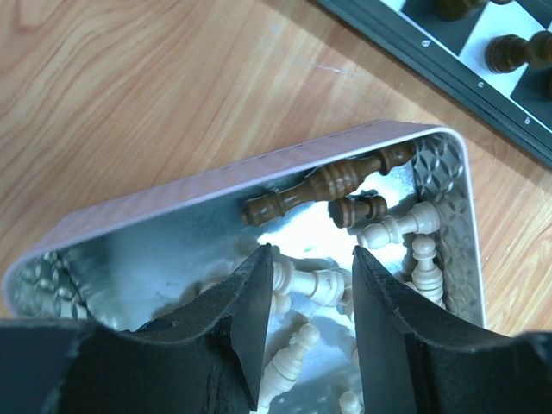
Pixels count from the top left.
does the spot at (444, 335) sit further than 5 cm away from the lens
Yes
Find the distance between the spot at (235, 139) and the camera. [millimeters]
174
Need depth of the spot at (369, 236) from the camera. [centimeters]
18.2
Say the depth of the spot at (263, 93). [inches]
6.7
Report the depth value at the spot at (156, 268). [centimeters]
18.1
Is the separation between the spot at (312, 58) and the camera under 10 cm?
No
